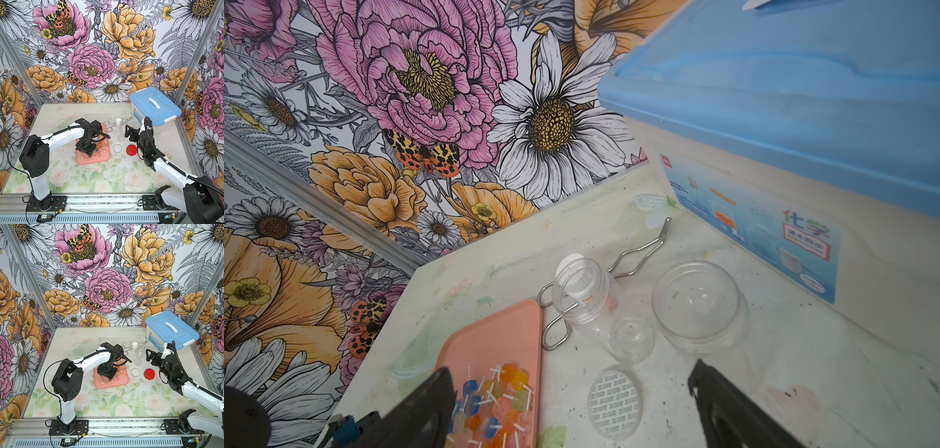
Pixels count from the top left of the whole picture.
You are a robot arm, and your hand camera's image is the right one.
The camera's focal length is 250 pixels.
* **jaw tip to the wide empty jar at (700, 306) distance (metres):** 0.096
